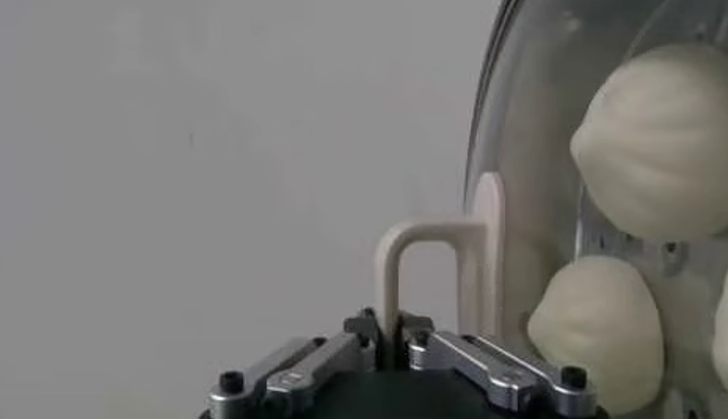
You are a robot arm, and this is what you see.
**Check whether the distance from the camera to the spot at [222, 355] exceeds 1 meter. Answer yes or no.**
No

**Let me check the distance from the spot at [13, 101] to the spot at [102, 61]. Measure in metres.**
0.093 meters

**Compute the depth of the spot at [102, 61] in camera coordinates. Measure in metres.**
0.490 meters

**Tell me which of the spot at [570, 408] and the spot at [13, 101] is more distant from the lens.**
The spot at [13, 101]

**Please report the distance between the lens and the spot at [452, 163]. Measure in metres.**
0.501 meters

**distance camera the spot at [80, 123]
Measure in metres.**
0.490 meters

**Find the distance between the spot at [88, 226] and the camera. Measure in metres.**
0.492 meters

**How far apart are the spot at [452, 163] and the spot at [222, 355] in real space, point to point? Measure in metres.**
0.289 meters

